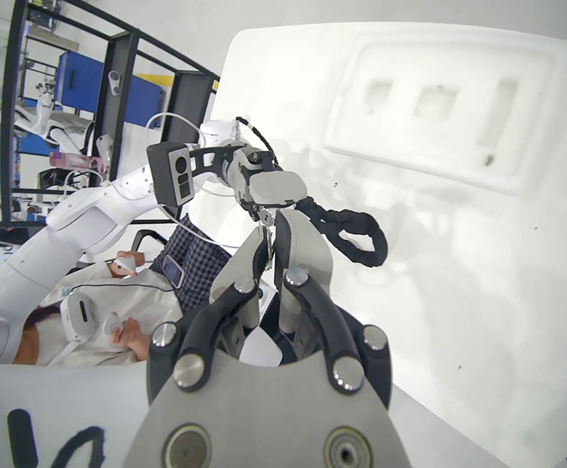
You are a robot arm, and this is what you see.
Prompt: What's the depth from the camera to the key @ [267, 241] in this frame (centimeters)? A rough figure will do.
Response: Its depth is about 12 cm.

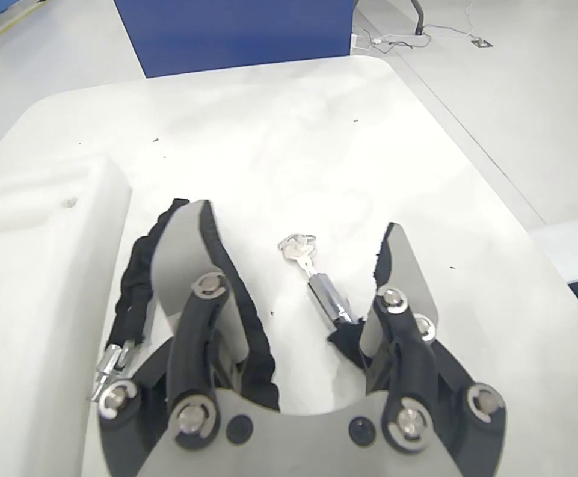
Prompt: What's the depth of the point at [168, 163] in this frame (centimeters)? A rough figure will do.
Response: Its depth is about 34 cm.

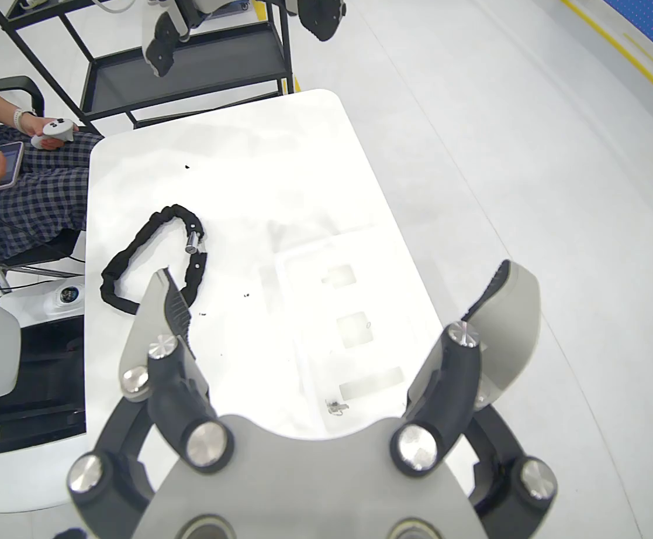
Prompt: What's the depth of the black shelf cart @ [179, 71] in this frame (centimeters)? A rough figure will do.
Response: Its depth is about 99 cm.

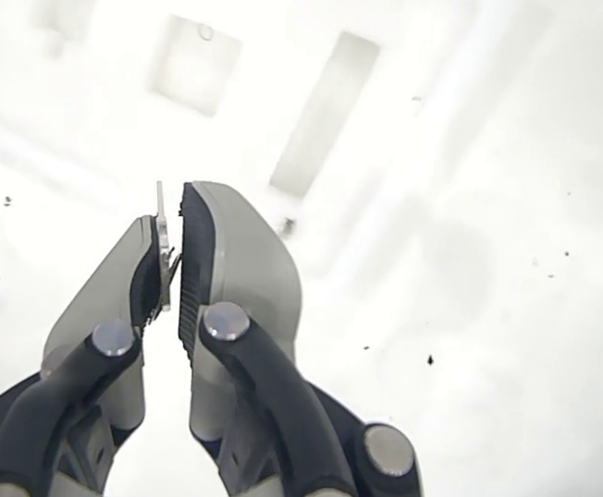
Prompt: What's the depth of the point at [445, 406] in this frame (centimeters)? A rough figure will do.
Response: Its depth is about 36 cm.

